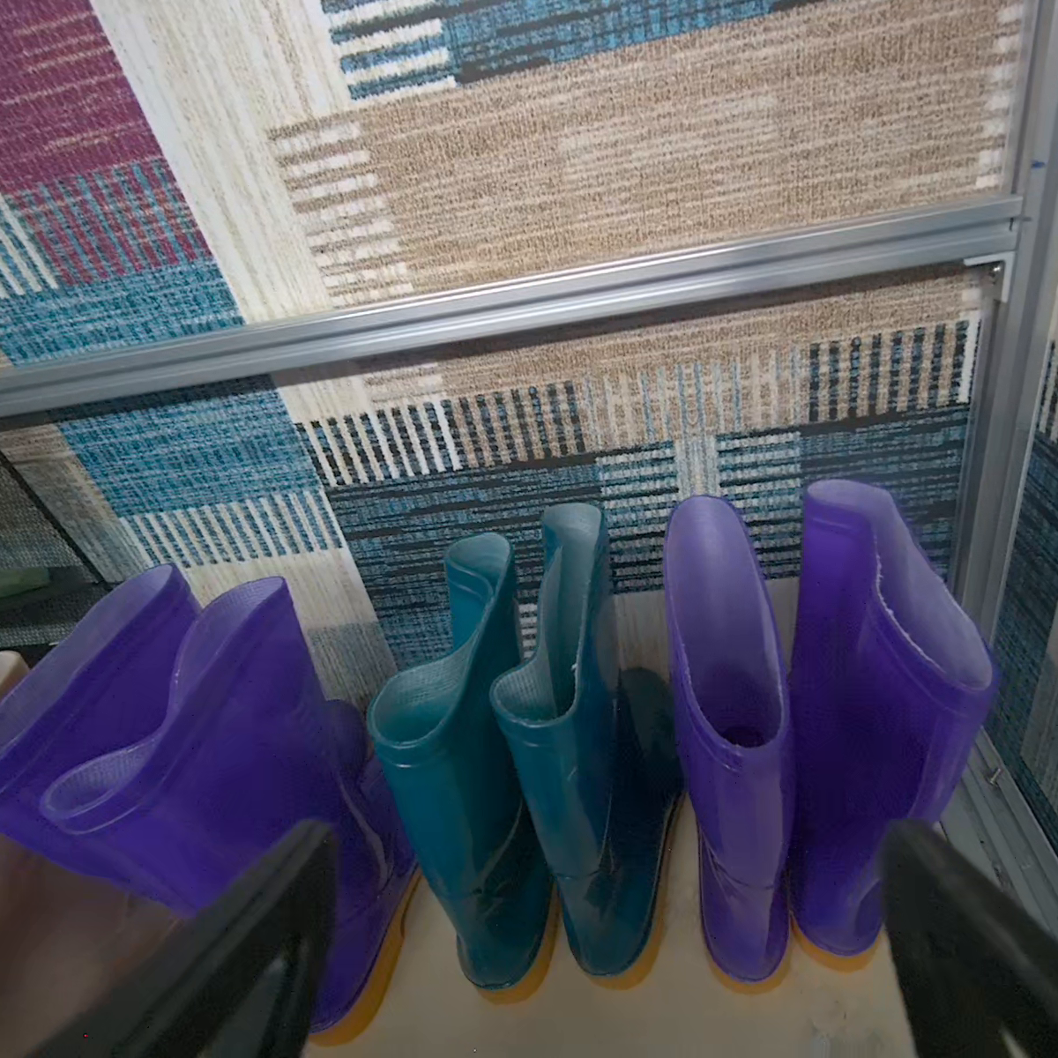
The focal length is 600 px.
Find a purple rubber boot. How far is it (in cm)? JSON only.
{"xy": [727, 655], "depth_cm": 26.5}
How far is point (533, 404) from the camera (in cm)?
49.5
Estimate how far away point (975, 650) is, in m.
0.238
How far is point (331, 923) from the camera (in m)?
0.097
